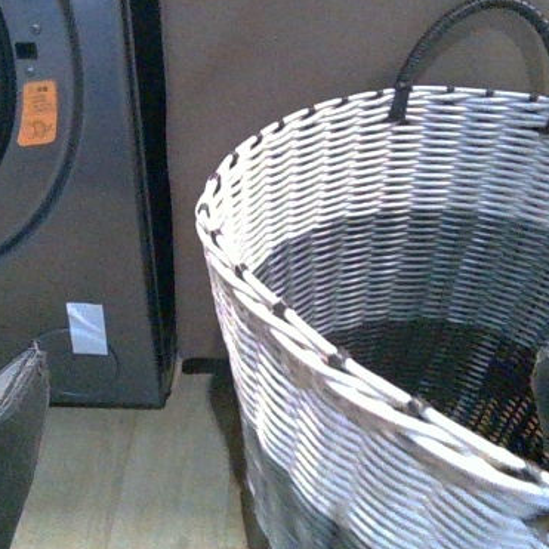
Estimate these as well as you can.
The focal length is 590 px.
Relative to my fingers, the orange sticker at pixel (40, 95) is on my left.
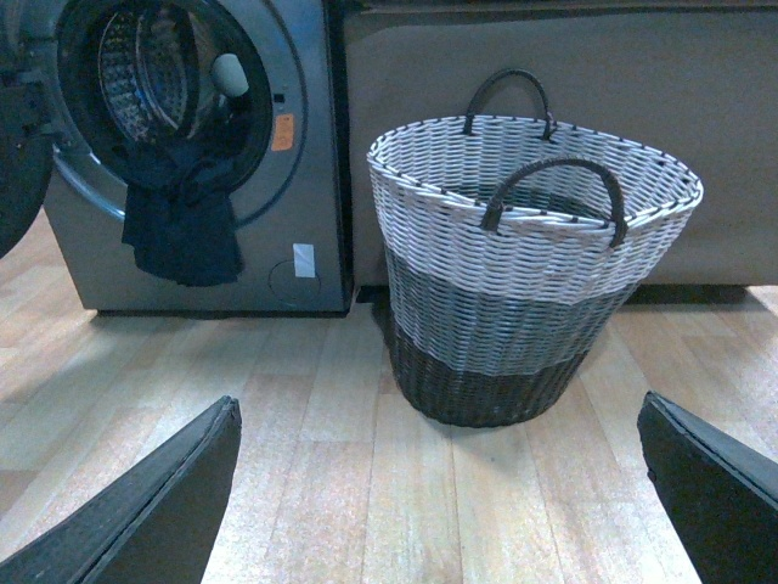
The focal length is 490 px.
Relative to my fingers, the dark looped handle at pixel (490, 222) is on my right.
